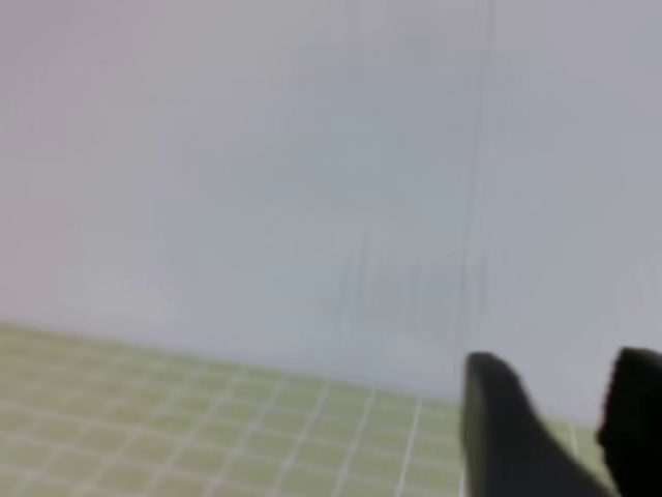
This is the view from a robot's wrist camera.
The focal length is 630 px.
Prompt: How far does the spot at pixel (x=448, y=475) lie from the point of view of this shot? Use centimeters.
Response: 52.4 cm

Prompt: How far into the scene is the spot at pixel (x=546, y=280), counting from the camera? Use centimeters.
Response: 58.8 cm

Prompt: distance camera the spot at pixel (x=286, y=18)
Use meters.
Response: 0.572 m

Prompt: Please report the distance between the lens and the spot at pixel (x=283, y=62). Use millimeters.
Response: 587 mm

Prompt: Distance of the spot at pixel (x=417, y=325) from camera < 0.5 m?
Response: no

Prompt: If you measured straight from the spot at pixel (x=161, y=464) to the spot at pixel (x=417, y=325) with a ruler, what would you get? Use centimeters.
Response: 27.8 cm

